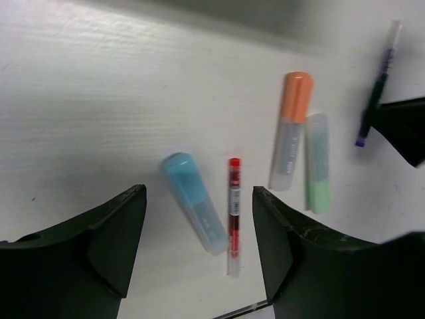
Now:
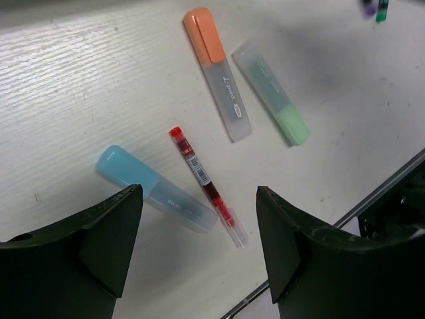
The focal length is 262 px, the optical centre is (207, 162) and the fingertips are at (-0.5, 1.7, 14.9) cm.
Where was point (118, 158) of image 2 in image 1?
[186, 167]
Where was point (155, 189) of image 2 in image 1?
[198, 205]
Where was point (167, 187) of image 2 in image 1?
[207, 206]
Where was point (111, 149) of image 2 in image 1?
[184, 156]
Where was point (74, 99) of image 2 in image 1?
[174, 98]
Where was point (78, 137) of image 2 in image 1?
[161, 132]
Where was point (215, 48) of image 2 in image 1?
[301, 110]
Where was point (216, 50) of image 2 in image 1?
[301, 112]
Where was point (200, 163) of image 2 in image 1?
[240, 197]
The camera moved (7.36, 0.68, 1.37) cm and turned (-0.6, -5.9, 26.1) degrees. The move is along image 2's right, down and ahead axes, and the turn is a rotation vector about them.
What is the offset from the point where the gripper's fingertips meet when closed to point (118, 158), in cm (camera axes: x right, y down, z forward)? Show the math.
Same point in image 1: (186, 167)
Lens distortion: small
Corrected for the turn = (186, 167) rotated by (0.6, 5.9, -26.1) degrees = (216, 167)
Disparity in x = 216 - 118 = 98 px
Pixels from centre = 216 - 207 = 9 px
Depth = (focal length * move right - pixels from centre * move ahead) / disparity = (262 * 7.36 - 9 * 1.37) / 98 = (1928.32 - 12.33) / 98 = 1915.99 / 98 = 19.6 cm
Right of the camera = (x - centre x) * depth / focal length = (118 - 207) * 19.6 / 262 = -6.7 cm
Down from the camera = (y - centre y) * depth / focal length = (158 - 162) * 19.6 / 262 = -0.3 cm
From the fingertips = (right, down, depth) - fingertips = (-6.7, -0.3, 19.6) - (-0.5, 1.7, 14.9) = (-6.2, -2.0, 4.7) cm
Between the fingers? no
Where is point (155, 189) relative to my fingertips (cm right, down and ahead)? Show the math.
Same point in image 1: (198, 205)
Lens distortion: small
Corrected for the turn = (198, 205) rotated by (0.6, 5.9, -26.1) degrees = (243, 196)
Disparity in x = 243 - 155 = 88 px
Pixels from centre = 243 - 207 = 36 px
Depth = (focal length * move right - pixels from centre * move ahead) / disparity = (262 * 7.36 - 36 * 1.37) / 88 = (1928.32 - 49.32) / 88 = 1879 / 88 = 21.4 cm
Right of the camera = (x - centre x) * depth / focal length = (155 - 207) * 21.4 / 262 = -4.2 cm
Down from the camera = (y - centre y) * depth / focal length = (189 - 162) * 21.4 / 262 = 2.2 cm
From the fingertips = (right, down, depth) - fingertips = (-4.2, 2.2, 21.4) - (-0.5, 1.7, 14.9) = (-3.7, 0.5, 6.5) cm
Between the fingers? no
